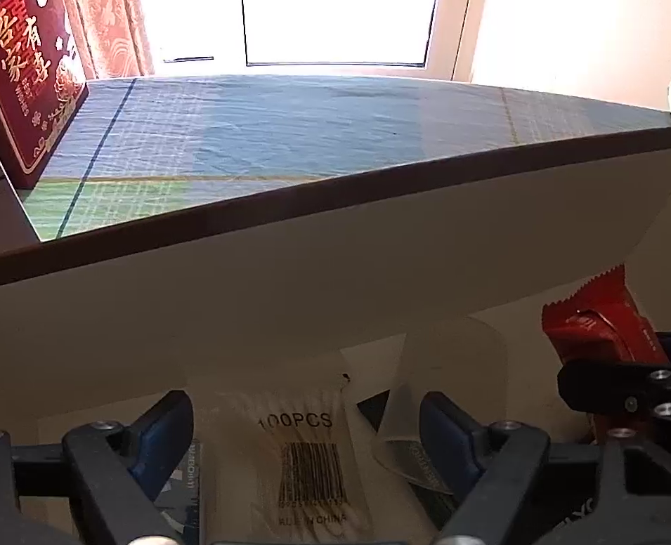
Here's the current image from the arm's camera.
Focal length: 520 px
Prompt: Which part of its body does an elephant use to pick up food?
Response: An elephant uses its trunk to pick up food.

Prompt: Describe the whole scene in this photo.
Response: A gripper's dark fingers reach over an open container with a pale inside and a dark rim, which holds a few small packaged items. Behind it is a surface covered with a checked cloth, with a dark red box decorated with gold writing at the left. Bright light comes in at the back, where a patterned curtain hangs.

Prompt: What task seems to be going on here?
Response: A gripper seems to be putting a red packet into an open container or taking it out.

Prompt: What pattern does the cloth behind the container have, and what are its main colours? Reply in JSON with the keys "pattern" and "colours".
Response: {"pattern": "checked", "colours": ["blue", "green"]}

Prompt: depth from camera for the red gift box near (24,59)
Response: 10.0 inches.

